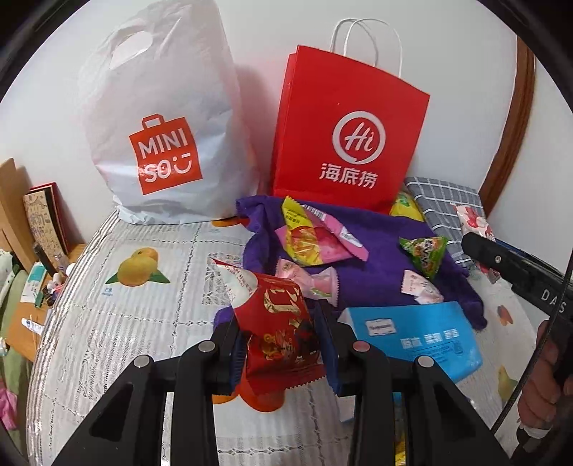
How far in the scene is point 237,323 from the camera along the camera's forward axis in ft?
0.29

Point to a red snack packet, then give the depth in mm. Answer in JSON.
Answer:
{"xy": [276, 323], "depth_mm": 88}

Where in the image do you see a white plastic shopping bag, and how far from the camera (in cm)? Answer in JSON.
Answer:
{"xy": [161, 118], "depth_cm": 19.5}

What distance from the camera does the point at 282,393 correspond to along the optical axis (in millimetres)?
157

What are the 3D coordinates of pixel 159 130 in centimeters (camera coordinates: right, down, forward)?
(-14.6, -14.2, 20.6)

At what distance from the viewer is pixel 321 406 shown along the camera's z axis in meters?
0.15

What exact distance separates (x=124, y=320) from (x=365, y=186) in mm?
378

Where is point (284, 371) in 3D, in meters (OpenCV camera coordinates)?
(0.001, 0.055, 0.089)

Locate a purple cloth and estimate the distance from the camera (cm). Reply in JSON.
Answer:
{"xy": [387, 251], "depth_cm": 32.7}

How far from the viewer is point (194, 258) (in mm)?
259

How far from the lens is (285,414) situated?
0.14m

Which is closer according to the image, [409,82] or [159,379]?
[159,379]

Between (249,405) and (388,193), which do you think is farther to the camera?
(388,193)

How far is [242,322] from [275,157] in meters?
0.28

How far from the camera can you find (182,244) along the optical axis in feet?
0.90

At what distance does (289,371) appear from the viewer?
0.09 meters

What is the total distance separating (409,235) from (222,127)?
357 millimetres

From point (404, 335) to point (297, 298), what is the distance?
11.1cm

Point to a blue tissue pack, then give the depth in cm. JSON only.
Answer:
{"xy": [415, 333], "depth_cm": 15.0}

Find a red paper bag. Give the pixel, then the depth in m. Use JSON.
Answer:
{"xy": [347, 133], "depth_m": 0.272}

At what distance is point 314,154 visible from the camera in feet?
0.97

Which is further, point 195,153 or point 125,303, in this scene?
point 195,153

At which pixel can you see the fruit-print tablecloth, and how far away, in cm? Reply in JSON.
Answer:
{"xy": [136, 308], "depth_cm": 18.9}
